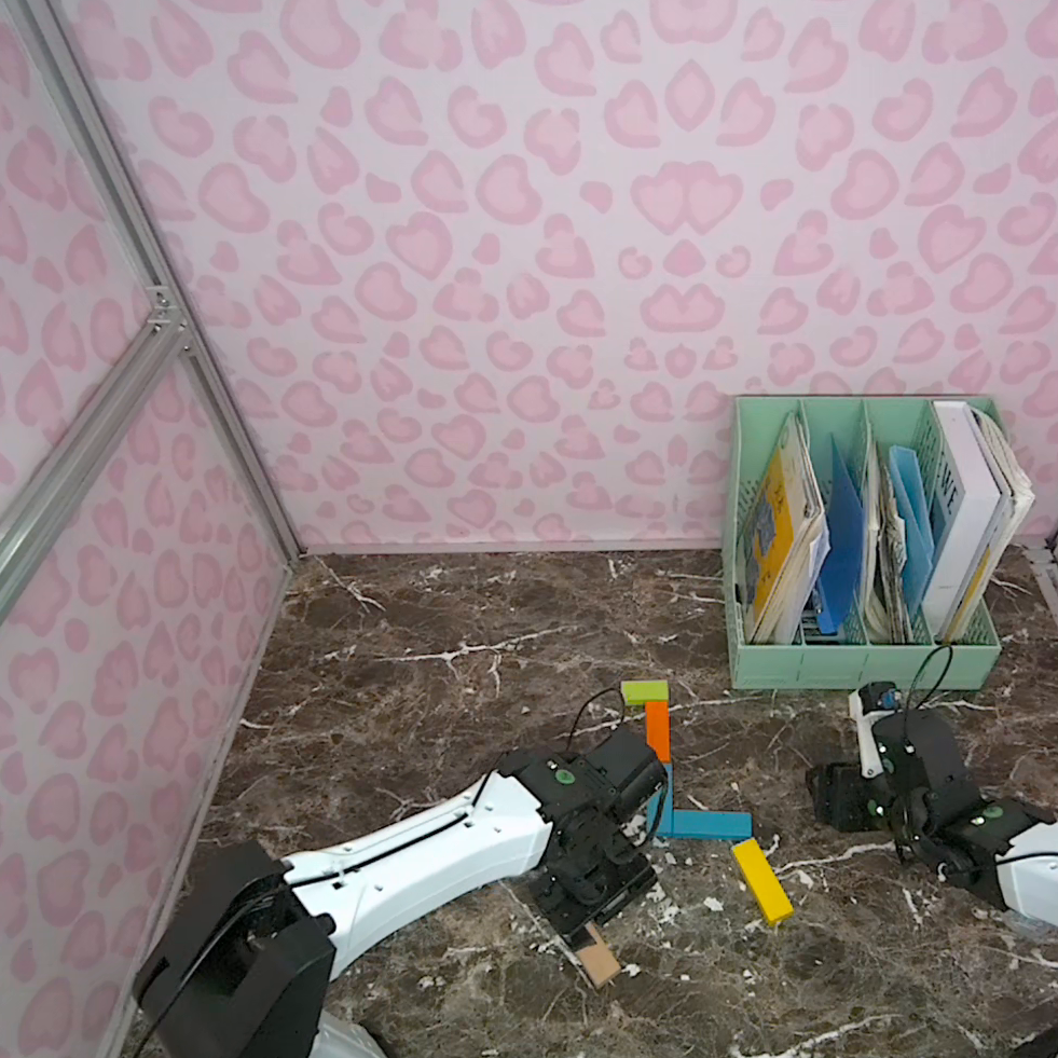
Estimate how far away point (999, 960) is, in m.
0.847
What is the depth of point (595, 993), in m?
0.829
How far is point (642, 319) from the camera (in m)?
1.001
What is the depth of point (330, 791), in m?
0.984
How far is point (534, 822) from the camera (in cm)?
56.5
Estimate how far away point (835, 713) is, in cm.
104.4
